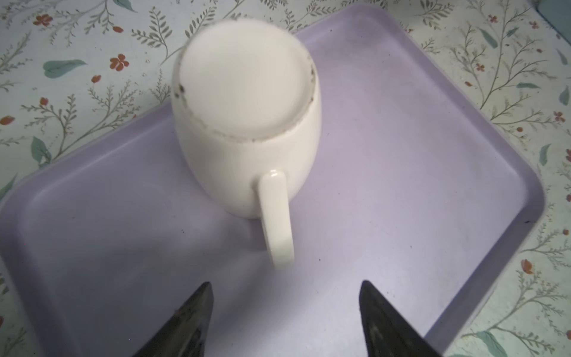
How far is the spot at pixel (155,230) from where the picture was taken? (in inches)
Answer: 5.9 in
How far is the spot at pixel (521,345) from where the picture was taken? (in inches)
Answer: 6.4 in
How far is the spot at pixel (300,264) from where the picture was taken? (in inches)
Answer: 6.2 in
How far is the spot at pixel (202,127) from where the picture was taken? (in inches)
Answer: 2.8 in
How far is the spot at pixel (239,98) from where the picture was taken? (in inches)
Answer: 2.9 in
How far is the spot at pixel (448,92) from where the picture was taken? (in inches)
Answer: 8.4 in
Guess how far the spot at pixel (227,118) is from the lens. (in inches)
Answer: 2.8 in
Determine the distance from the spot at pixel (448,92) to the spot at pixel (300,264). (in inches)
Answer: 8.9 in
